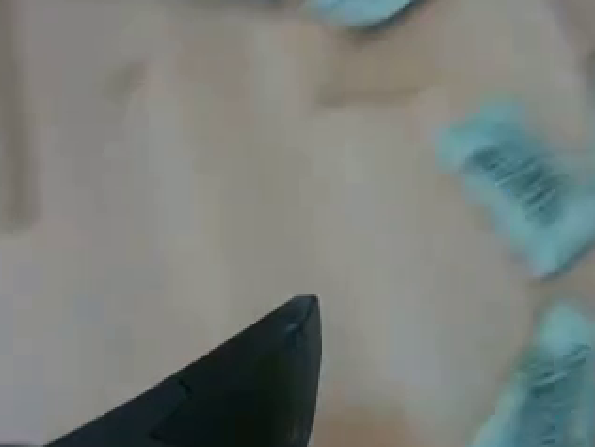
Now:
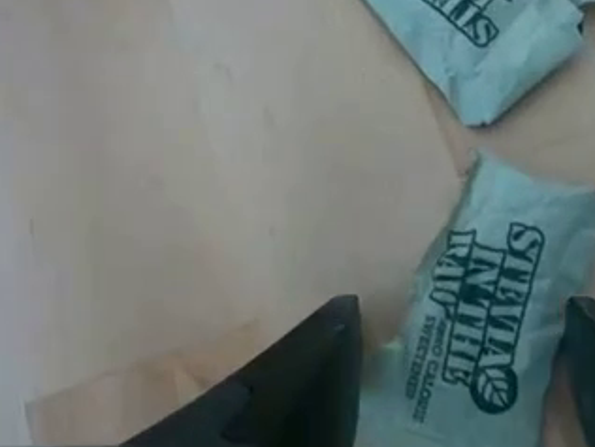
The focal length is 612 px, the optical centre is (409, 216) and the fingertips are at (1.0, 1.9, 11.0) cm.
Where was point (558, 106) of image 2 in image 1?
[593, 266]
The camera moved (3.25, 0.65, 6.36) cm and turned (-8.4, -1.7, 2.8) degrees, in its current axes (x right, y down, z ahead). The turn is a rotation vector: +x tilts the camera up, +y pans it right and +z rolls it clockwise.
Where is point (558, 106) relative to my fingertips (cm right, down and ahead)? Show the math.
Same point in image 1: (593, 266)
Lens distortion: small
Without the rotation = (593, 266) rotated by (8.4, 1.7, -2.8) degrees = (613, 167)
Parallax in y = 167 - 106 = 61 px
Pixels from centre = 167 - 216 = -49 px
Depth = (focal length * move down - pixels from centre * move ahead) / parallax = (612 * 0.65 - (-49) * 6.36) / 61 = (397.8 - (-311.64)) / 61 = 709.44 / 61 = 11.6 cm
Right of the camera = (x - centre x) * depth / focal length = (558 - 409) * 11.6 / 612 = 2.8 cm
Down from the camera = (y - centre y) * depth / focal length = (106 - 216) * 11.6 / 612 = -2.1 cm
From the fingertips = (right, down, depth) - fingertips = (2.8, -2.1, 11.6) - (1.0, 1.9, 11.0) = (1.8, -4.0, 0.6) cm
Between the fingers? no
